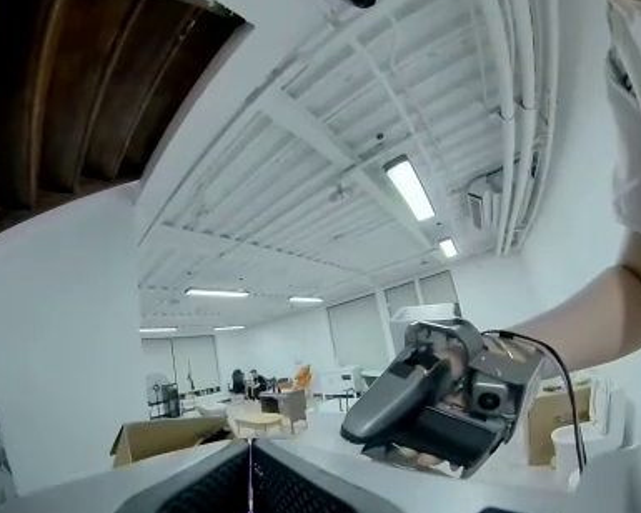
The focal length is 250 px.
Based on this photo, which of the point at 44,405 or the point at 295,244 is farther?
the point at 295,244

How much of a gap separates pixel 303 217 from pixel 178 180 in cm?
158.2

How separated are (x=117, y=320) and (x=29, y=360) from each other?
0.581 metres

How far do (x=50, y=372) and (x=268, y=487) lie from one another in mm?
1563

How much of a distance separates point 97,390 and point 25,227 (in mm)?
1053

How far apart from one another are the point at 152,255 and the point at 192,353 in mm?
2215

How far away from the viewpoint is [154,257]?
104.49 inches

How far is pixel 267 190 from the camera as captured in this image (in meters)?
2.341

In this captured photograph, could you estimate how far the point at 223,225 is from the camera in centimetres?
264.3

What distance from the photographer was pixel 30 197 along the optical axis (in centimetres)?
76.8

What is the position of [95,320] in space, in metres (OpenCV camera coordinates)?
(-1.291, 0.325, 1.046)

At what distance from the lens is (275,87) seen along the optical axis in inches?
47.55

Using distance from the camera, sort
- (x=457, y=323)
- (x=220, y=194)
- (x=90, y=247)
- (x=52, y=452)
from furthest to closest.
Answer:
1. (x=220, y=194)
2. (x=90, y=247)
3. (x=52, y=452)
4. (x=457, y=323)

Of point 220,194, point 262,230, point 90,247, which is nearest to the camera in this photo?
point 90,247

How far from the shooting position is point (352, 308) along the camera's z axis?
497.5 cm

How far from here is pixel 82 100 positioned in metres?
0.706

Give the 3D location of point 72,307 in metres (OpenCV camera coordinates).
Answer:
(-1.358, 0.221, 0.940)

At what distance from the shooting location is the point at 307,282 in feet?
14.903

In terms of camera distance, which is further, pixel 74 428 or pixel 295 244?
pixel 295 244

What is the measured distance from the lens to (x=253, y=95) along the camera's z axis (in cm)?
121.9

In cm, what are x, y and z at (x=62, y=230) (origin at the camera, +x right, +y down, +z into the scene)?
(-145.2, -24.3, 99.3)

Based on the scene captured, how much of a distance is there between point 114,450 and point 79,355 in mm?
639
